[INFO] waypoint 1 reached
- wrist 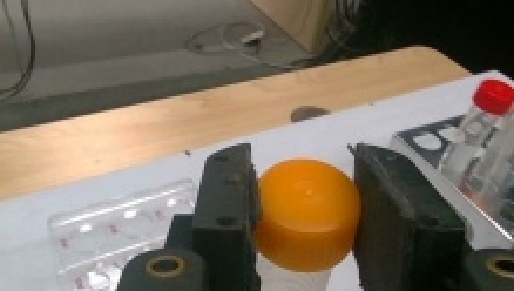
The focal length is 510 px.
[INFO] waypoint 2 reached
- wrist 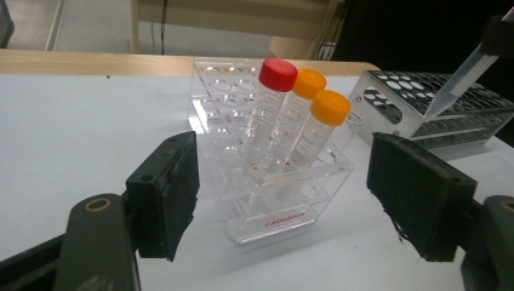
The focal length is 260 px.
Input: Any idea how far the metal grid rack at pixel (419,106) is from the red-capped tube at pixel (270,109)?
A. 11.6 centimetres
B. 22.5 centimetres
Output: B.
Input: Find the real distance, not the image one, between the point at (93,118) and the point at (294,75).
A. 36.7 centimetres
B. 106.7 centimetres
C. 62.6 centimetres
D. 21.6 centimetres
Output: D.
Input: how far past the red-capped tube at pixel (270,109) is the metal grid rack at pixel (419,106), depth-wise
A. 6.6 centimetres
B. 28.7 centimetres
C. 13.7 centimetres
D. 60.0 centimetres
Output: C.
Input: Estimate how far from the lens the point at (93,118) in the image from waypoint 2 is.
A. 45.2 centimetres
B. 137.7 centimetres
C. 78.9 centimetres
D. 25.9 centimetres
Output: D.
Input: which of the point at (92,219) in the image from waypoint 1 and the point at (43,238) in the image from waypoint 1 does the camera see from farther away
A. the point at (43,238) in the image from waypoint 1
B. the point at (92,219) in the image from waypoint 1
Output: A.
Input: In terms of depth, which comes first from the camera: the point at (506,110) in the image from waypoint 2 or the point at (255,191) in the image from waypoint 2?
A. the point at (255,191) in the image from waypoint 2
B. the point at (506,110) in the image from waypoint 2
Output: A.
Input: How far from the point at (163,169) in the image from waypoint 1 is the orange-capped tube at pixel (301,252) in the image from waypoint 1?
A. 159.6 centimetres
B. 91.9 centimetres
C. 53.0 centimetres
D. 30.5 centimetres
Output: D.
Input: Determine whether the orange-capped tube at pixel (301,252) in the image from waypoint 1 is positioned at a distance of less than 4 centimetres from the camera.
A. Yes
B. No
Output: B.
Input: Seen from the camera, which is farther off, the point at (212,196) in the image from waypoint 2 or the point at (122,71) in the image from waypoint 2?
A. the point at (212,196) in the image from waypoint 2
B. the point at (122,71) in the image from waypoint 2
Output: B.
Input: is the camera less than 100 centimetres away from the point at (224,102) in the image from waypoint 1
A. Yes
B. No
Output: A.
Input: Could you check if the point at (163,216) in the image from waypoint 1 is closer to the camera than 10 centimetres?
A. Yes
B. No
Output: B.
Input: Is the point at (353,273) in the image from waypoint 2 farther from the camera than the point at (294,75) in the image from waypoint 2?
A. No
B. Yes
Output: B.
